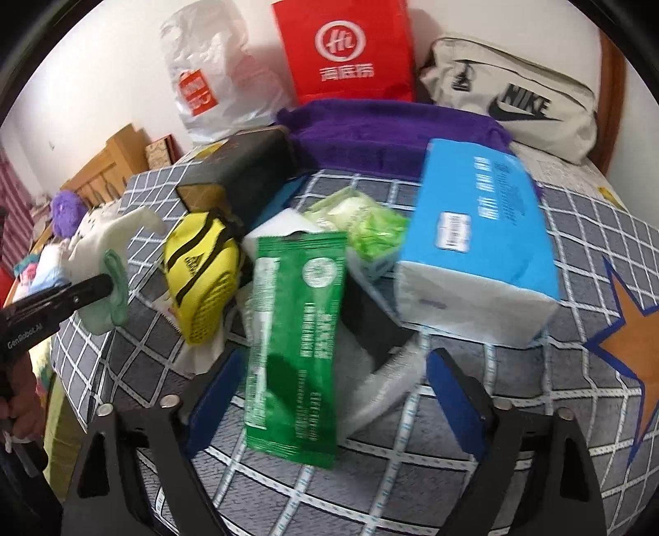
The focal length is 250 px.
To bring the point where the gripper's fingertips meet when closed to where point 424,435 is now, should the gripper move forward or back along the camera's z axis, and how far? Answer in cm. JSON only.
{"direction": "back", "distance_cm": 1.9}

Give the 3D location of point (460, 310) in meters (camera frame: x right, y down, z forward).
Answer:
(0.066, 0.016, 0.121)

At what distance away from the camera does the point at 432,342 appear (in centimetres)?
13.9

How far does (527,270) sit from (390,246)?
9.0cm

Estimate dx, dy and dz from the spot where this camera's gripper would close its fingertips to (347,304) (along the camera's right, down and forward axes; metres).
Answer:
(0.005, -0.024, 0.007)

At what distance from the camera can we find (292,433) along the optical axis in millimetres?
111

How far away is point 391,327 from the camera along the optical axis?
133 mm

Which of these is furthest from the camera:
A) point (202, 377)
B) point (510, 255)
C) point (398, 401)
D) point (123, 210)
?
point (123, 210)

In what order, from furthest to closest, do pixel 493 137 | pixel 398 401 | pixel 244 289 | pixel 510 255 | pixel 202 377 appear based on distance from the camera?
pixel 493 137 → pixel 244 289 → pixel 398 401 → pixel 510 255 → pixel 202 377

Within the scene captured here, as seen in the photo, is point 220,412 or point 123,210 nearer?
point 220,412

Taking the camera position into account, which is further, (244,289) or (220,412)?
(244,289)

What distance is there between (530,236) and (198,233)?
228 millimetres

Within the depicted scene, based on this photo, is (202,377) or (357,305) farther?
(357,305)

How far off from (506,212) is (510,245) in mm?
26

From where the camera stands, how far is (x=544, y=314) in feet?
0.31

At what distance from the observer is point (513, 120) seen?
0.877ft

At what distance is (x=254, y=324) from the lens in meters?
0.13

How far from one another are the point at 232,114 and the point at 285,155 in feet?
0.88

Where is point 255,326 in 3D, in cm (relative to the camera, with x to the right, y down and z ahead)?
(-4.3, 2.5, 13.3)

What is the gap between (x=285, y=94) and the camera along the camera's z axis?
0.41m

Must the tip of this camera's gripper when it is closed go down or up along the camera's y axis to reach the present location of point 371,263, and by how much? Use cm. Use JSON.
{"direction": "up", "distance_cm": 4.7}

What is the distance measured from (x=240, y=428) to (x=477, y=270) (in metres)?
0.15

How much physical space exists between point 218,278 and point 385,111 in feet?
1.29

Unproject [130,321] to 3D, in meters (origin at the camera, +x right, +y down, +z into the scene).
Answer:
(-0.194, 0.039, 0.181)

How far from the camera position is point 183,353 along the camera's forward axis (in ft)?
0.53

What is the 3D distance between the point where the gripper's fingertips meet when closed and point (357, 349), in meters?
0.01

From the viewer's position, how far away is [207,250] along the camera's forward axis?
6.41 inches
